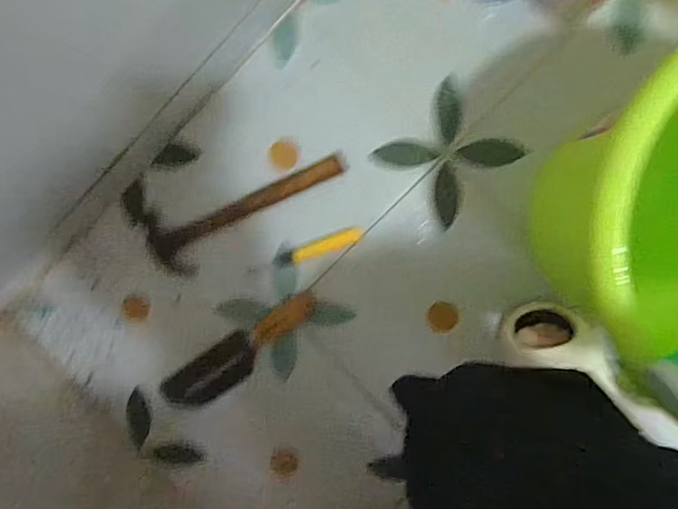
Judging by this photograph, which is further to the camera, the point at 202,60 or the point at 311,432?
the point at 311,432

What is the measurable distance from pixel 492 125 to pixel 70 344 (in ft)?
2.159

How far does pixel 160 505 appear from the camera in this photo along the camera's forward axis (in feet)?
2.178

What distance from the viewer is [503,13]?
59.7cm

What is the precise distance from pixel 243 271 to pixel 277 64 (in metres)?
0.277

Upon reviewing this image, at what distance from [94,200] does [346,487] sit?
20.25 inches

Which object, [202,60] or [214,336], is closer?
[202,60]

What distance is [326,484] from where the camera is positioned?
2.235 ft

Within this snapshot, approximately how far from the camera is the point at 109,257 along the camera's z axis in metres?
0.703

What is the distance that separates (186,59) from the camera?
1.891 ft

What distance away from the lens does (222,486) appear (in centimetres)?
67.2

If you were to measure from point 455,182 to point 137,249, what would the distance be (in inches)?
17.66

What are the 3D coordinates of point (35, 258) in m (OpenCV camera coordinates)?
(-0.408, 0.005, 0.654)

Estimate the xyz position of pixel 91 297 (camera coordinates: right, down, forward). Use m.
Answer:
(-0.358, 0.062, 0.709)

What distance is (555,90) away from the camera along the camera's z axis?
1.988ft

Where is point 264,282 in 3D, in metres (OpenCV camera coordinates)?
(-0.103, 0.039, 0.679)

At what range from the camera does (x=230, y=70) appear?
2.070 ft

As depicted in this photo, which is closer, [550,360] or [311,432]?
[550,360]

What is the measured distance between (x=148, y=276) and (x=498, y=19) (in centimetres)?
56.2

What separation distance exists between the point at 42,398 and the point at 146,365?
0.149m

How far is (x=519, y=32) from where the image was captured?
1.969ft
